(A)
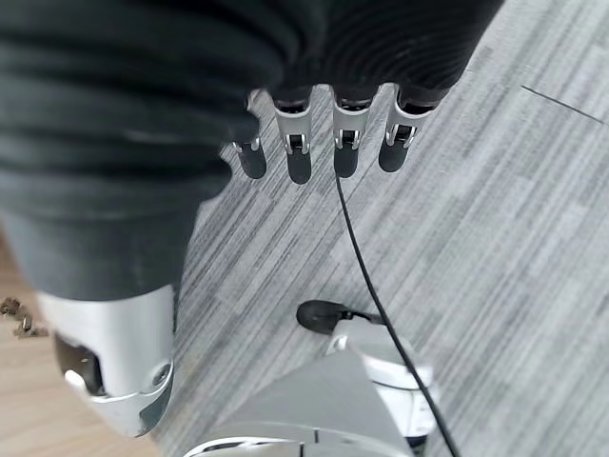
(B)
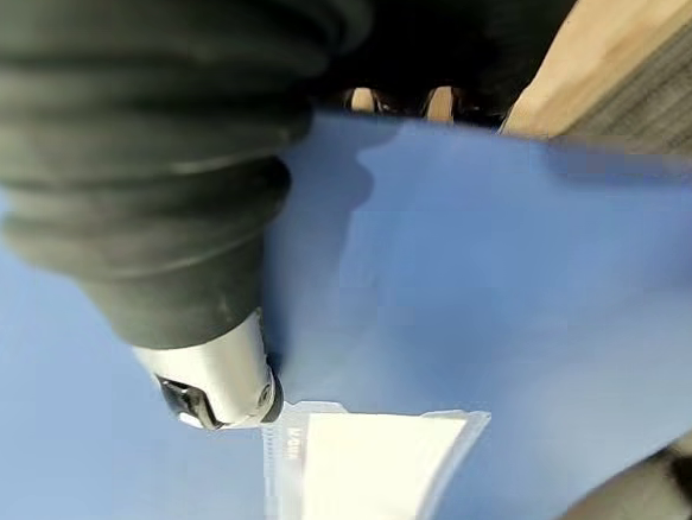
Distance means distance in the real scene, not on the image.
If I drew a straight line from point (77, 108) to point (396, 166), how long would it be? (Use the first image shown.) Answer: Approximately 165 mm
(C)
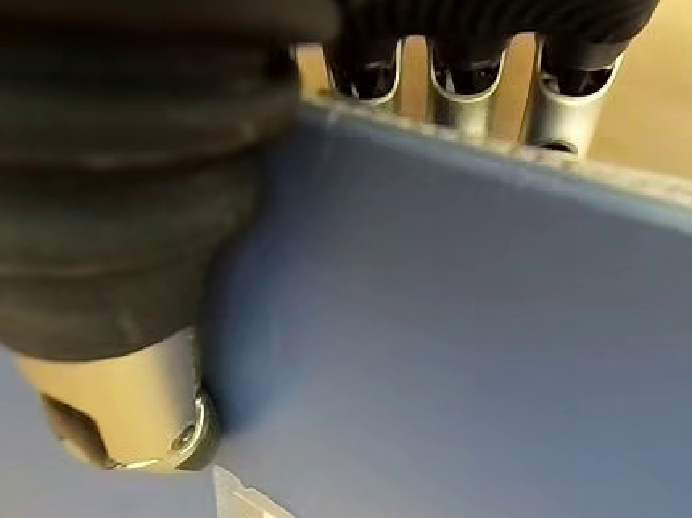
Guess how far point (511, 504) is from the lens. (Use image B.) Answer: Approximately 189 mm
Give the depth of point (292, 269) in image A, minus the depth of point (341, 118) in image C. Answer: 570 mm
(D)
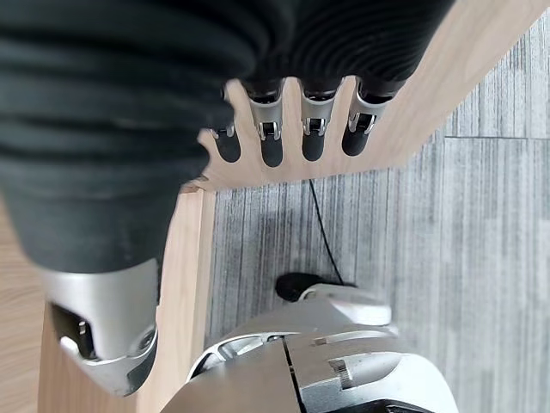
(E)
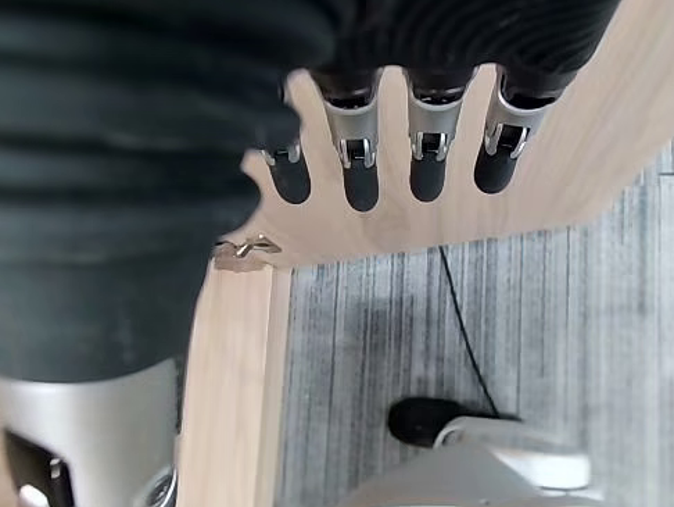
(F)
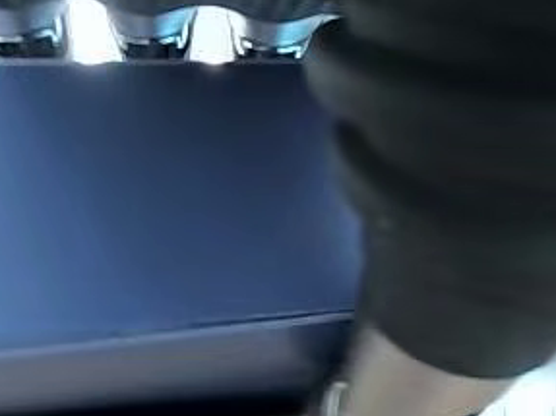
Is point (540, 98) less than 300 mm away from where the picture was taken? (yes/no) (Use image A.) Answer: No
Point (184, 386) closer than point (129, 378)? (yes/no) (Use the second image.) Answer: Yes
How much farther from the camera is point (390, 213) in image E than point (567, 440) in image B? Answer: 303 mm
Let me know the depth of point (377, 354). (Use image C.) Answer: Approximately 91 mm
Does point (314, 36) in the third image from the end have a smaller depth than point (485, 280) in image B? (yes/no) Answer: Yes
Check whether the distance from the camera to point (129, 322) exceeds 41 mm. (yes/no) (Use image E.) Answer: Yes
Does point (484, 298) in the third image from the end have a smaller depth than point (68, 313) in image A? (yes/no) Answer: No
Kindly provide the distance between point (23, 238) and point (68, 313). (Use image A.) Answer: Approximately 19 mm
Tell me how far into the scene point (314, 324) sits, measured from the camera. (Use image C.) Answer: Approximately 92 mm
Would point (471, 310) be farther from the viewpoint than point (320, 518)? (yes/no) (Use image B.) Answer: No
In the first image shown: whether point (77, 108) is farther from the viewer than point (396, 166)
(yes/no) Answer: No
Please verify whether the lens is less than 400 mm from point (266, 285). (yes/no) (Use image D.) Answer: No
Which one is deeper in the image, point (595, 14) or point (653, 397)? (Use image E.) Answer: Point (653, 397)
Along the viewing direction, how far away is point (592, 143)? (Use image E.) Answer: Approximately 338 mm
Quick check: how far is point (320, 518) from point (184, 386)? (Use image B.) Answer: Approximately 133 mm
